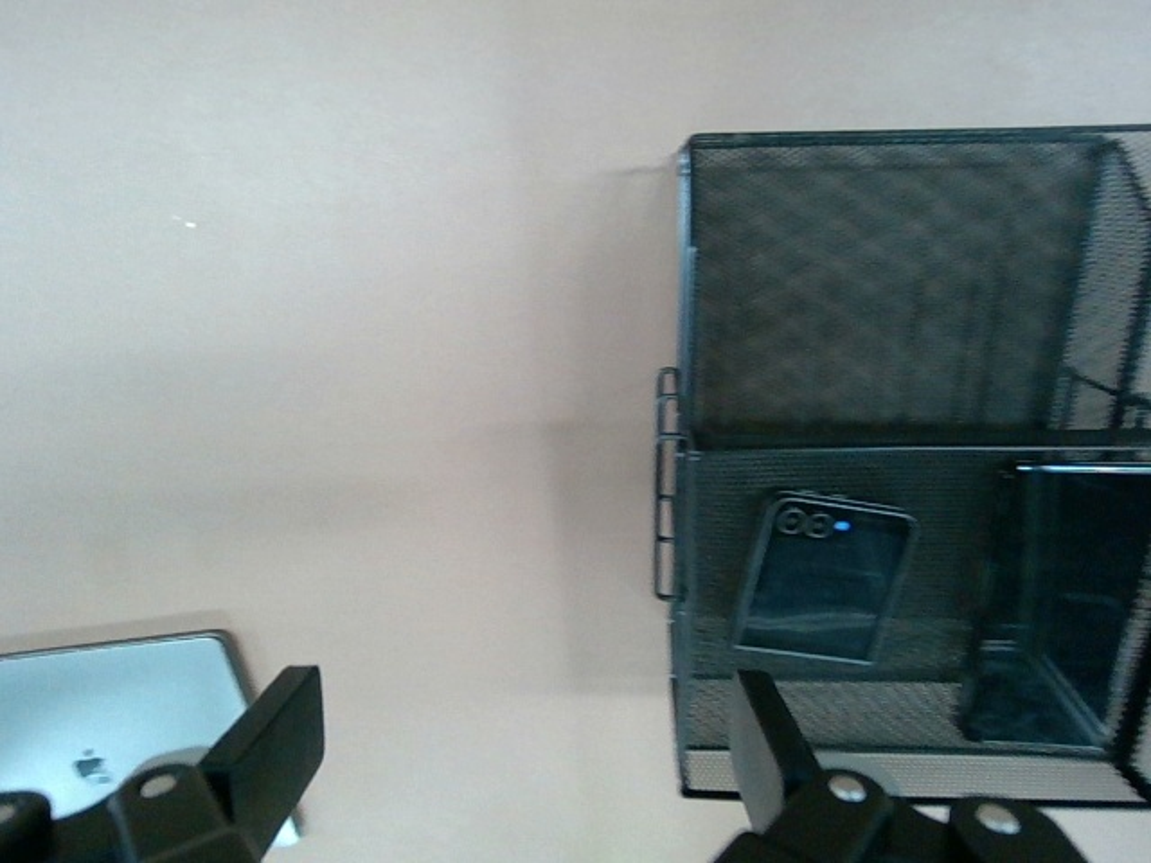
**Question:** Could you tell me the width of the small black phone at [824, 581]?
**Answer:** About 7.7 cm

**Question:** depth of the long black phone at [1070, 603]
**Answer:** About 34.1 cm

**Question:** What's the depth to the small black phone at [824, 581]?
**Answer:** About 34.2 cm

